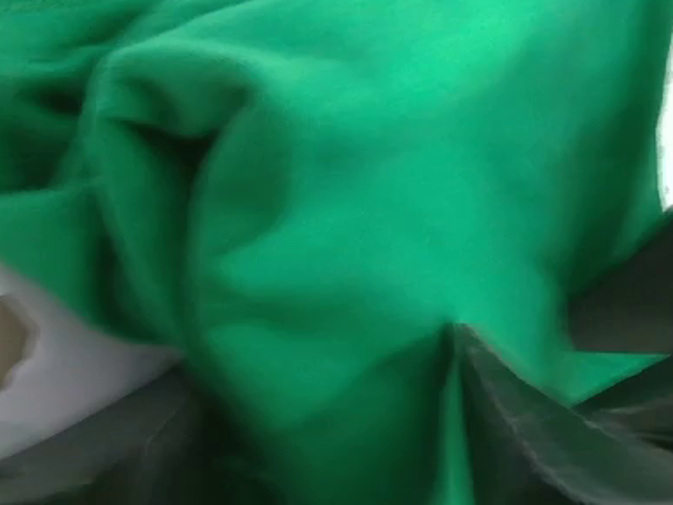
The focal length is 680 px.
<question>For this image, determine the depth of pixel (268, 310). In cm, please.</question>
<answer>10.8 cm</answer>
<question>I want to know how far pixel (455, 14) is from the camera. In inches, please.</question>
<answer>5.1 in</answer>
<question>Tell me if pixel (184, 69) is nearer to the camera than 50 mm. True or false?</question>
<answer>False</answer>
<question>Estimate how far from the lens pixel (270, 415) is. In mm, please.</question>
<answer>112 mm</answer>
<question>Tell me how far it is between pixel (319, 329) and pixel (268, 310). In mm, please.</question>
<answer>12 mm</answer>
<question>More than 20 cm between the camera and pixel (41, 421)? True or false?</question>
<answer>False</answer>
